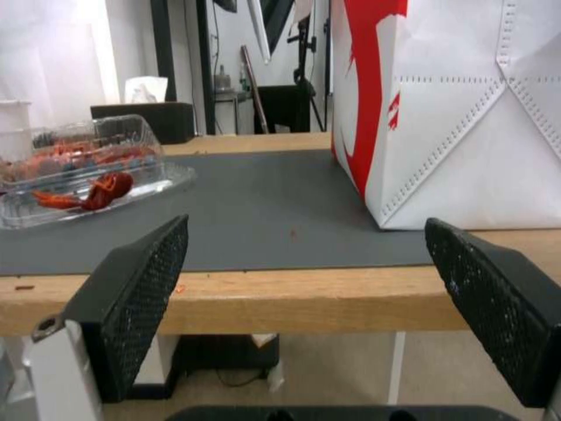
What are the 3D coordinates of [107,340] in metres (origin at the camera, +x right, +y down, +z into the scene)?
(-0.041, 0.023, 0.067)

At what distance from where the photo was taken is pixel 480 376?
1097 millimetres

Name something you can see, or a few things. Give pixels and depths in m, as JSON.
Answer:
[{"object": "tray", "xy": [87, 170], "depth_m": 0.392}, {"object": "bag", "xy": [467, 117], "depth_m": 0.227}]

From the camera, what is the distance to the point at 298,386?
3.689ft

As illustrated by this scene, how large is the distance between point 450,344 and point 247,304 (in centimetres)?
134.7

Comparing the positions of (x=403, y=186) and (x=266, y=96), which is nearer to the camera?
(x=403, y=186)

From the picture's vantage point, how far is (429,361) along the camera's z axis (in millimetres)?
1159

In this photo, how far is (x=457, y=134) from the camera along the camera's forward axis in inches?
9.04

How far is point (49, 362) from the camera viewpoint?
0.198ft

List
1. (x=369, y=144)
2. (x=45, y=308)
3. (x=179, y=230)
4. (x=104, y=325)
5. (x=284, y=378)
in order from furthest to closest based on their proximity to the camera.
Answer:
(x=284, y=378)
(x=369, y=144)
(x=45, y=308)
(x=179, y=230)
(x=104, y=325)

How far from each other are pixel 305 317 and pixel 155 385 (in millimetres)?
1138

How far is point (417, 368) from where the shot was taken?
1.13m

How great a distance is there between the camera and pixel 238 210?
1.020ft

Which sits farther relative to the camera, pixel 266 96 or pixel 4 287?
pixel 266 96

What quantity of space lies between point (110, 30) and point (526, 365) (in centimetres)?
96.5

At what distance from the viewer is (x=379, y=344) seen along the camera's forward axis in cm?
129.0

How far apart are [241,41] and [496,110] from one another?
2.72m

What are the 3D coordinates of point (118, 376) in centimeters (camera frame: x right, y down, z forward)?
(-4.1, 3.1, 7.0)
